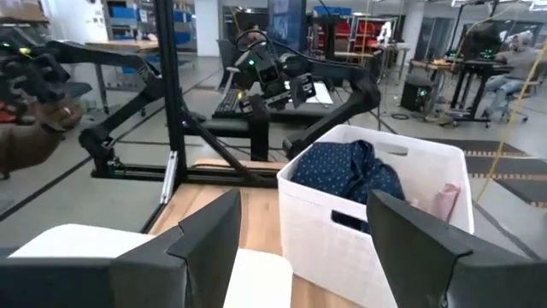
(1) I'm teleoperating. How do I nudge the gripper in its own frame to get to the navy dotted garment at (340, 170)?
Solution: 104 mm to the right; 145 mm down; 360 mm forward
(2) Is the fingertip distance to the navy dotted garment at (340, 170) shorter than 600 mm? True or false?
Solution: true
